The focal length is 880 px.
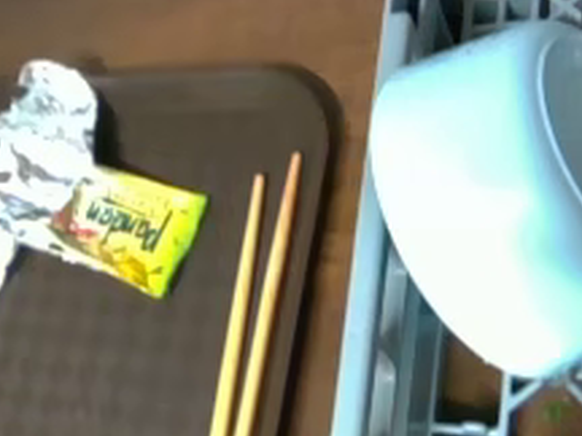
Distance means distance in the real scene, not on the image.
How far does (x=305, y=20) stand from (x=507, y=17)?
0.101 metres

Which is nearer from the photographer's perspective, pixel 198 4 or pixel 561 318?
pixel 561 318

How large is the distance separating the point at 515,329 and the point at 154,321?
0.196m

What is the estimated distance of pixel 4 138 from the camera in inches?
17.75

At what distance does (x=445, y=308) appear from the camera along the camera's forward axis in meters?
0.276

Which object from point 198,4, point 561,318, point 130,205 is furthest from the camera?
point 198,4

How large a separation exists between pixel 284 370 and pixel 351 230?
0.073 metres

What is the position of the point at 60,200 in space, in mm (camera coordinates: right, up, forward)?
(-117, 9, 435)

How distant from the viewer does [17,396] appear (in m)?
0.425

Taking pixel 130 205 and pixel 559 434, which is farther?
pixel 130 205

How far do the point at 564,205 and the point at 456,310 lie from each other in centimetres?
4.2

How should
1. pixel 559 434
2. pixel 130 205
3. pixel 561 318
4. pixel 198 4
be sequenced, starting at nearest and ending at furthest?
pixel 561 318
pixel 559 434
pixel 130 205
pixel 198 4

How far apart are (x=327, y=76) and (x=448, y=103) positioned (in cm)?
17.6

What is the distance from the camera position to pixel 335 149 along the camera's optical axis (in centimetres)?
43.2

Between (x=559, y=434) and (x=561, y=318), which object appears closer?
(x=561, y=318)

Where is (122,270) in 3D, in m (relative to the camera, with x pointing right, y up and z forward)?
(-0.083, -0.026, 0.425)

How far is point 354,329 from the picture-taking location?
0.947 ft

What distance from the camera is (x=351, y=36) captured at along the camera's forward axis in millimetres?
457

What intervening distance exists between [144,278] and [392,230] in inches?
7.13

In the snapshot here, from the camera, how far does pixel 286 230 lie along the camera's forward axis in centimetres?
41.5

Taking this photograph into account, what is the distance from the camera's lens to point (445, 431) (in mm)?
347

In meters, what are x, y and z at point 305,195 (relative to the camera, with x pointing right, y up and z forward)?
(0.005, 0.010, 0.420)

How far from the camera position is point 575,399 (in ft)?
1.160
